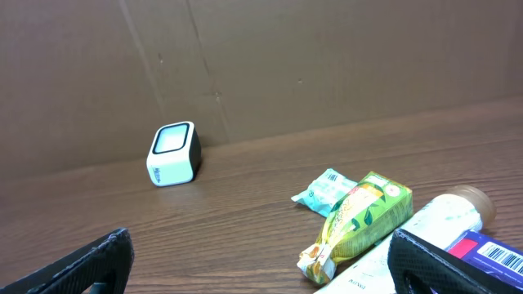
The left/right gap between the gripper fingers and the teal wipes packet at x=331, y=186 measures 0.101 m to the right.
Along where the gripper points, the separation between its tips and the teal wipes packet at x=331, y=186 is 0.248 m.
